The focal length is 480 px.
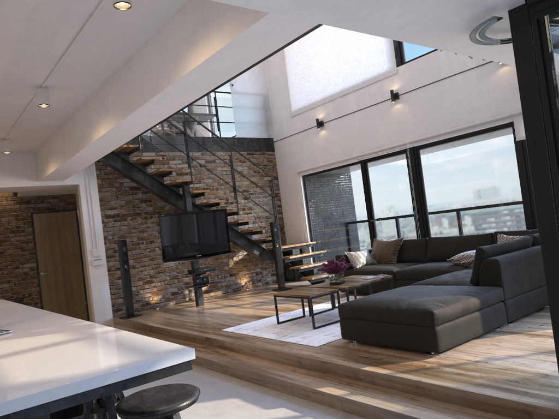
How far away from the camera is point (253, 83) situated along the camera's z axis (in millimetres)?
9756

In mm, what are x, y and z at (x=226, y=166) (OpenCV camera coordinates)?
(-893, -853, 8118)

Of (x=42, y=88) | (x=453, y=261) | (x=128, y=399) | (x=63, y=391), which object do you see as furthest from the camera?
(x=453, y=261)

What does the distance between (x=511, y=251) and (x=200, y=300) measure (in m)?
4.84

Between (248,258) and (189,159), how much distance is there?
2552 millimetres

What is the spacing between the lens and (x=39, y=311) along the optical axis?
3.41m

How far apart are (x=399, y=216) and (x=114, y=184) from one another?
184 inches

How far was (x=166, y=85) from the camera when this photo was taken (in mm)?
3622

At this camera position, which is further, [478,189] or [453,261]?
[478,189]

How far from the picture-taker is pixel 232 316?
6411mm

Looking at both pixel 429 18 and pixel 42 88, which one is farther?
pixel 42 88

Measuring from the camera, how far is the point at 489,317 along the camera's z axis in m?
3.92

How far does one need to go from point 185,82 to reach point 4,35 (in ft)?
4.23

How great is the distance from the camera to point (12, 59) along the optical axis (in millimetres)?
3824

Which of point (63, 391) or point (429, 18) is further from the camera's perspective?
point (429, 18)

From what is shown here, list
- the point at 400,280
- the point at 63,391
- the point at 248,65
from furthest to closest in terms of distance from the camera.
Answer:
1. the point at 400,280
2. the point at 248,65
3. the point at 63,391

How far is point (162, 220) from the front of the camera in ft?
24.1

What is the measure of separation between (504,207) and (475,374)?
390 centimetres

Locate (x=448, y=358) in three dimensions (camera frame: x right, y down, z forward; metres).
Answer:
(1.20, 1.01, 3.45)

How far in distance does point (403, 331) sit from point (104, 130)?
3.36 meters

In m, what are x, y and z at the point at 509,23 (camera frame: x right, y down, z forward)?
(1.29, -1.09, 2.72)

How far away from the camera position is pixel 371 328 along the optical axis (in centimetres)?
397

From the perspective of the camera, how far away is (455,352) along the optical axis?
3.58 m
